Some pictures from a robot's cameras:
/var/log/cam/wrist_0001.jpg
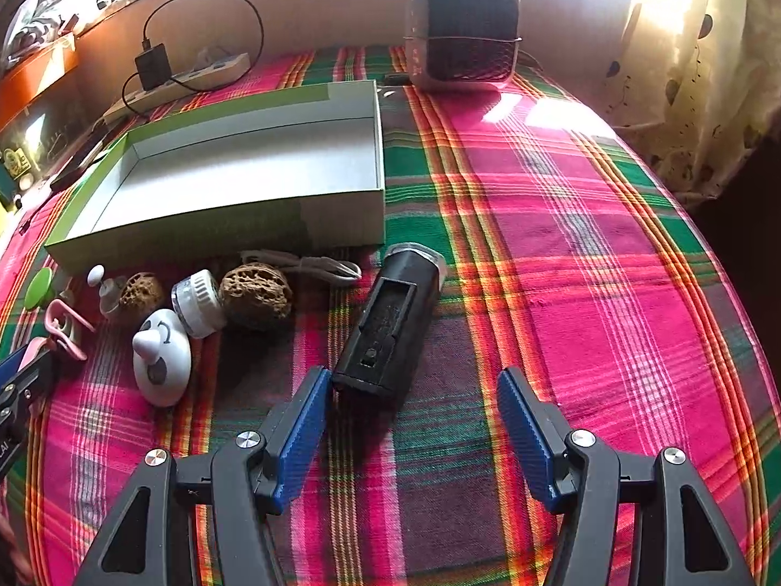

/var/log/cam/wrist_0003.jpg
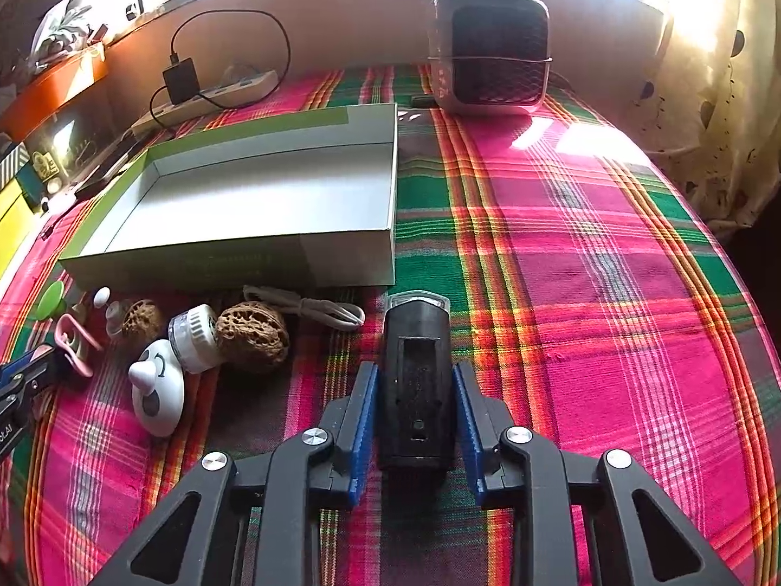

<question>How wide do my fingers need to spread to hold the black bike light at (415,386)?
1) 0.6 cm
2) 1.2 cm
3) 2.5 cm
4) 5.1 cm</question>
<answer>3</answer>
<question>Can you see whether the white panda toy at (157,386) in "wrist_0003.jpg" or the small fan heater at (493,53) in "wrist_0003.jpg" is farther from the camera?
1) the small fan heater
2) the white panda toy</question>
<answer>1</answer>
